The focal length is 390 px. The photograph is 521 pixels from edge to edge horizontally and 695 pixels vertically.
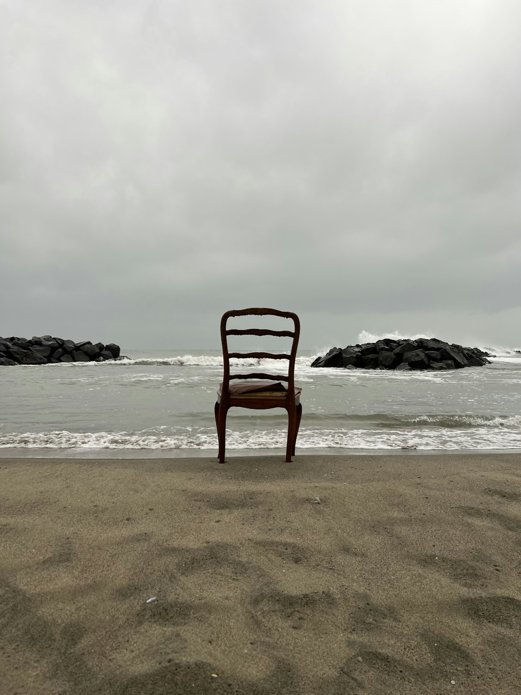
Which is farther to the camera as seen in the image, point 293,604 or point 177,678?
point 293,604

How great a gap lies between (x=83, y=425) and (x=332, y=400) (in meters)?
4.77

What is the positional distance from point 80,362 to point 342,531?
2685 cm

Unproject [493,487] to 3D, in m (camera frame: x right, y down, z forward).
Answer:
(1.74, 1.05, 2.92)

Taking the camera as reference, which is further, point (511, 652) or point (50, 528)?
point (50, 528)

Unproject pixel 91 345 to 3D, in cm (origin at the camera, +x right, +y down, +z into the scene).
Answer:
(-1199, -15, 2777)

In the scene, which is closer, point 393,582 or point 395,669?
point 395,669

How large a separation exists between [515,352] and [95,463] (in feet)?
184

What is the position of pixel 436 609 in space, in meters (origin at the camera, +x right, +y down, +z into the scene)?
(0.69, 1.02, 1.53)

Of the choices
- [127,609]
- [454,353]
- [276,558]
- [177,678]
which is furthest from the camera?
[454,353]

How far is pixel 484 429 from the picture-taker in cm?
555

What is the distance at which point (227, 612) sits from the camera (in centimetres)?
148

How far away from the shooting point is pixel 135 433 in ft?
16.6

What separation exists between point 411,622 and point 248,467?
2245 mm

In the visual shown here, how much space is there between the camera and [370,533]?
2.18 m

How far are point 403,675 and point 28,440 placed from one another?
4698 millimetres

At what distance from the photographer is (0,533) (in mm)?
2119

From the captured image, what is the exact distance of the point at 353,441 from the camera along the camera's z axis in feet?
15.6

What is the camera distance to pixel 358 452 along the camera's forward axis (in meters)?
4.23

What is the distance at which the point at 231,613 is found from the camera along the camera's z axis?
1473mm

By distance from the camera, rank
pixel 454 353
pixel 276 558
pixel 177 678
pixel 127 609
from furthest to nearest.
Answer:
1. pixel 454 353
2. pixel 276 558
3. pixel 127 609
4. pixel 177 678

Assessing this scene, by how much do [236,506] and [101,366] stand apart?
20663 mm

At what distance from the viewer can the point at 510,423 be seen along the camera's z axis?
593 cm
